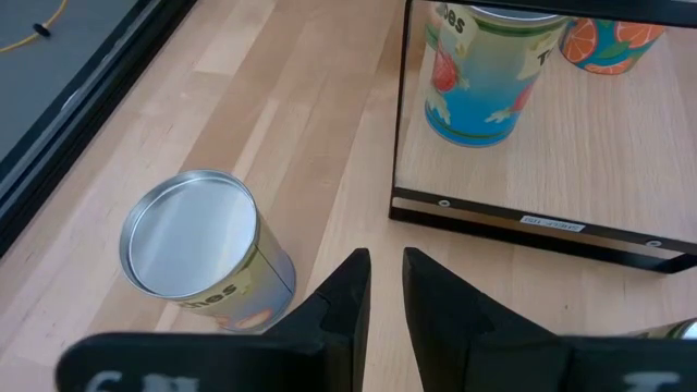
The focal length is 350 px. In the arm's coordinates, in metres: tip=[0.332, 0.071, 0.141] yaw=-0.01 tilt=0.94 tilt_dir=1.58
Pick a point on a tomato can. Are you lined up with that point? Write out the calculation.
Tomato can: at (478, 75)
Where the gripper would land if it went straight down: (374, 351)
Gap right in the image: about 0.061 m
Gap up in the image: about 0.124 m
Image right, in the arm's axes = (cos(yaw), sin(yaw)) = (cos(-0.01), sin(-0.01)) = (1.000, -0.010)
Image up, in the arm's axes = (-sin(yaw), cos(yaw)) = (0.010, 1.000)
Move = gap right * image right + gap up * image up = 0.061 * (1.000, -0.010) + 0.124 * (0.010, 1.000) = (0.062, 0.123) m
Goal = tip + move = (0.332, 0.071) + (0.062, 0.123) = (0.394, 0.194) m
Distance to move = sqrt(0.062^2 + 0.123^2) = 0.138 m
Lined up (within 0.02 m)? 0.138 >= 0.02, so no
